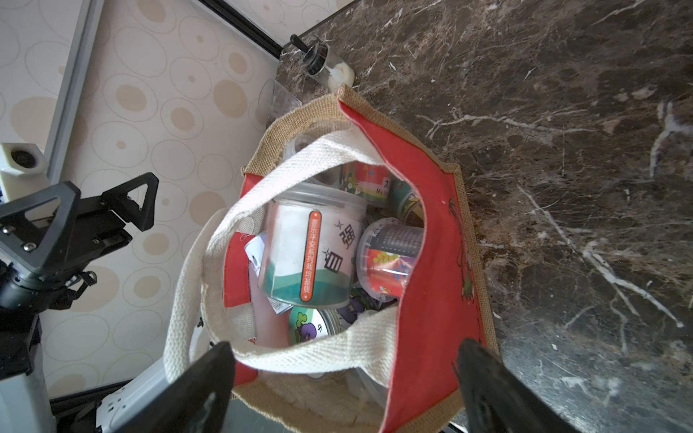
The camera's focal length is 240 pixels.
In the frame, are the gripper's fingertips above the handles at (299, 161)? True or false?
False.
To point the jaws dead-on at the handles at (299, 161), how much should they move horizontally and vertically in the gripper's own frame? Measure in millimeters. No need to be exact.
You point straight at the handles at (299, 161) after moving 30 millimetres to the left and 47 millimetres up.
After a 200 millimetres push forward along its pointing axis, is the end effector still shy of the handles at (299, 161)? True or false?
false
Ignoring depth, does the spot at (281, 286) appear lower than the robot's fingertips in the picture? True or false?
False.
